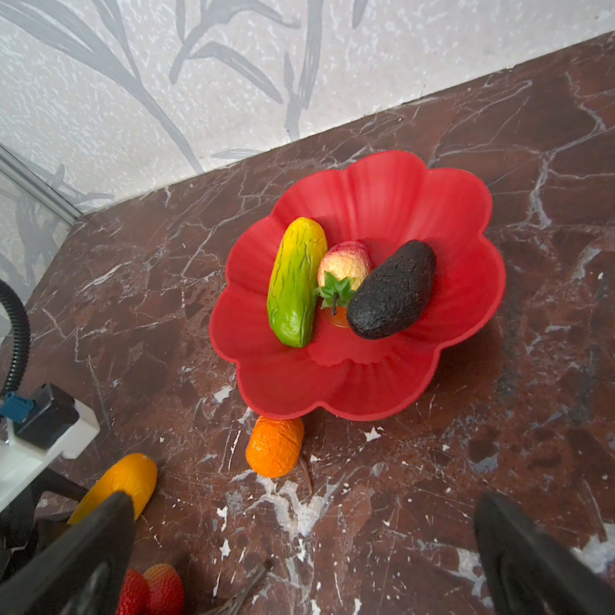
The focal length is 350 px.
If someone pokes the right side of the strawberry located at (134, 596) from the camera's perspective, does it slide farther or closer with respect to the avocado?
Farther.

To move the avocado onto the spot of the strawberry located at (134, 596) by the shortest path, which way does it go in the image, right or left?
Left.

